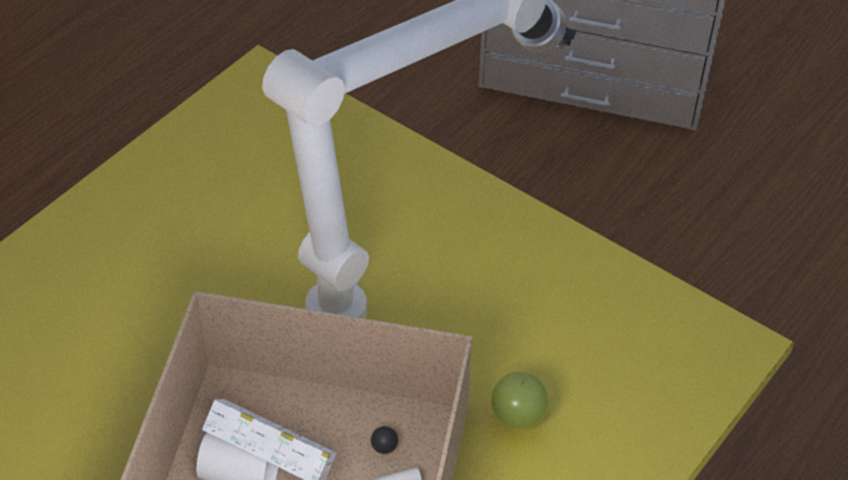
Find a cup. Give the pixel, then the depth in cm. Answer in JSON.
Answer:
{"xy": [230, 462], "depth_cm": 196.2}

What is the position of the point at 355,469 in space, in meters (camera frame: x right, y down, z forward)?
(-0.097, 0.326, 2.047)

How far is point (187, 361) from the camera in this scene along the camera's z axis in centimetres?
204.5

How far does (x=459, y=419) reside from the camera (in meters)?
2.000

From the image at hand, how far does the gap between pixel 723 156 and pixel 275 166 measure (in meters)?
1.479

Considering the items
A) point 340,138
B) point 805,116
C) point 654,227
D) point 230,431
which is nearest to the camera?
point 230,431

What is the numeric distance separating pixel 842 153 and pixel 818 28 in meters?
0.473

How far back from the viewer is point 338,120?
2.521 m

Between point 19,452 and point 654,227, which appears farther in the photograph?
point 654,227

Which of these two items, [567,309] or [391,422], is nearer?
[391,422]

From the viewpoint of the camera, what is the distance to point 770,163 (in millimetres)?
3529

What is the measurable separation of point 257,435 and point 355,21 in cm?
211.7

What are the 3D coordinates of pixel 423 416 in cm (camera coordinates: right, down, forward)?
(-0.1, 25.8, 210.8)

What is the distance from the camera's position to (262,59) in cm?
262.4

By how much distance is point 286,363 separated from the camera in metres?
2.123

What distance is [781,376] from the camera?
3.104 m

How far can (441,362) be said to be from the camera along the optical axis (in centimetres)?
204.6

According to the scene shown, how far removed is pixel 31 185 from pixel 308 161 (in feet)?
5.644

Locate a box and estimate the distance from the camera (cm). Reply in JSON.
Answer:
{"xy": [268, 441], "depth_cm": 191.7}
